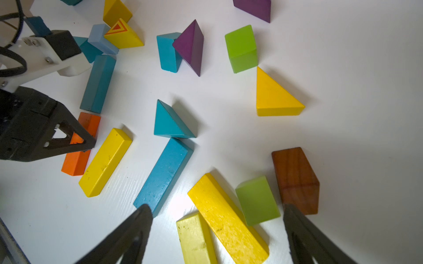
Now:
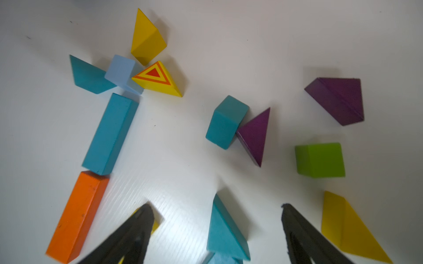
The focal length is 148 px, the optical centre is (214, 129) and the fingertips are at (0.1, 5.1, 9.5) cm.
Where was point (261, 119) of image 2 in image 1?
[189, 31]
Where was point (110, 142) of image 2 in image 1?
[96, 88]
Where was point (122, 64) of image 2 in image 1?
[97, 29]
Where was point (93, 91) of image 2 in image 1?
[88, 61]
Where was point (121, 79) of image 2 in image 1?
[96, 38]
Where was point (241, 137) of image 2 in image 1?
[176, 50]
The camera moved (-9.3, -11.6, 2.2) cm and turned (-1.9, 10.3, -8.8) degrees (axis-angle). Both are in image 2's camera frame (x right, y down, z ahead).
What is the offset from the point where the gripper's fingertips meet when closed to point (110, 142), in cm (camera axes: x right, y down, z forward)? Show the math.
Match in image 1: (96, 88)
Lens distortion: small
Corrected for the turn = (96, 88) rotated by (1.9, -10.3, 8.8) degrees = (53, 51)
Disparity in y = 51 − 142 = -91 px
Pixels from centre = 51 − 129 = -78 px
Depth = (focal length × move down − pixels from centre × move ahead) ÷ disparity = (148 × (-11.6) − (-78) × 2.2) ÷ (-91) = (-1716.8 − (-171.6)) ÷ (-91) = -1545.2 ÷ (-91) = 17.0 cm
Right of the camera = (x − centre x) × depth ÷ focal length = (110 − 214) × 17.0 ÷ 148 = -11.9 cm
Down from the camera = (y − centre y) × depth ÷ focal length = (142 − 129) × 17.0 ÷ 148 = 1.5 cm
From the fingertips = (right, down, depth) − fingertips = (-11.9, 1.5, 17.0) − (0.1, 5.1, 9.5) = (-12.0, -3.6, 7.5) cm
Would closing now pinch that exact spot? no
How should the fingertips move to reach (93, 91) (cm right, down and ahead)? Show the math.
Match in image 1: (88, 61)
Lens distortion: small
Corrected for the turn = (88, 61) rotated by (1.9, -10.3, 8.8) degrees = (46, 16)
Disparity in y = 16 − 91 = -75 px
Pixels from centre = 16 − 129 = -113 px
Depth = (focal length × move down − pixels from centre × move ahead) ÷ disparity = (148 × (-11.6) − (-113) × 2.2) ÷ (-75) = (-1716.8 − (-248.6)) ÷ (-75) = -1468.2 ÷ (-75) = 19.6 cm
Right of the camera ≈ -16.0 cm
Down from the camera ≈ -4.7 cm
From the fingertips = (right, down, depth) − fingertips = (-16.0, -4.7, 19.6) − (0.1, 5.1, 9.5) = (-16.1, -9.8, 10.1) cm
Would closing now pinch that exact spot? no
